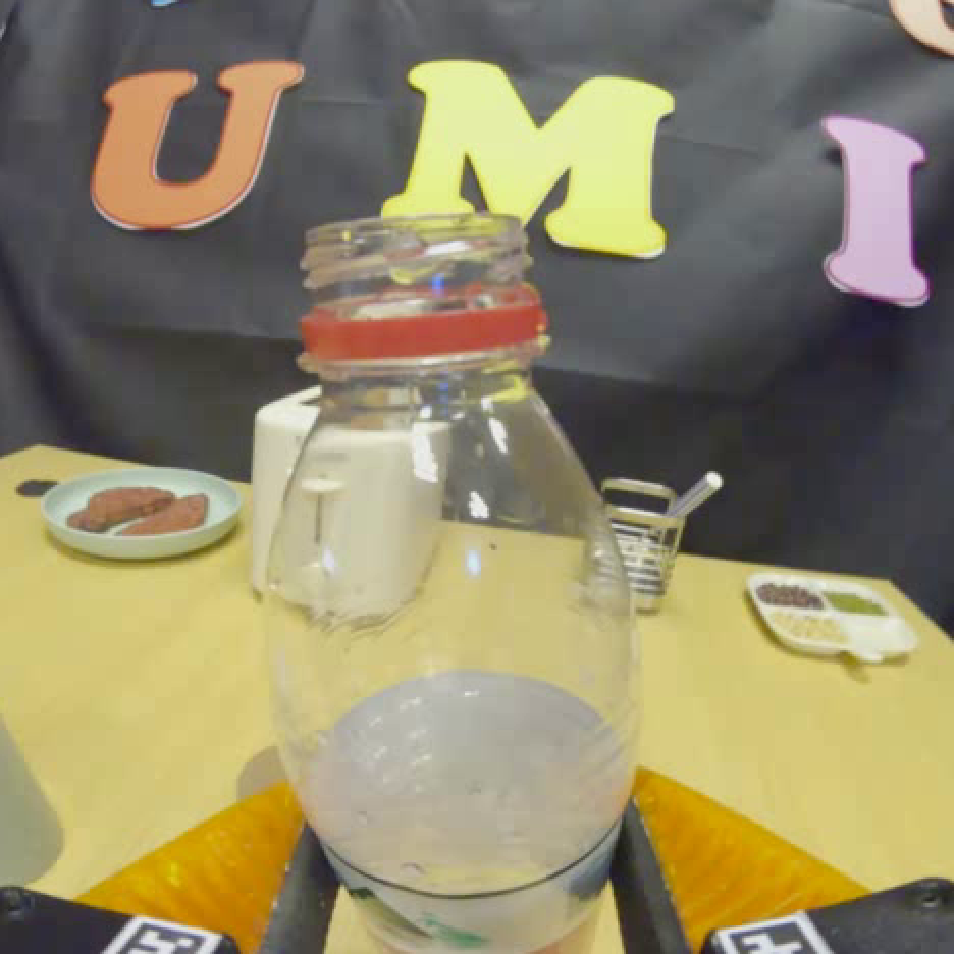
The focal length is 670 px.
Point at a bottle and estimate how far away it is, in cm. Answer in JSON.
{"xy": [453, 624], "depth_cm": 8.8}
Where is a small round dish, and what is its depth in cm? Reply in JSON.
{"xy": [135, 549], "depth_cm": 52.7}
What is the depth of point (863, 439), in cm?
73.1
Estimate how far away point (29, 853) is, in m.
0.22
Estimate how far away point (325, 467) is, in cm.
9.2
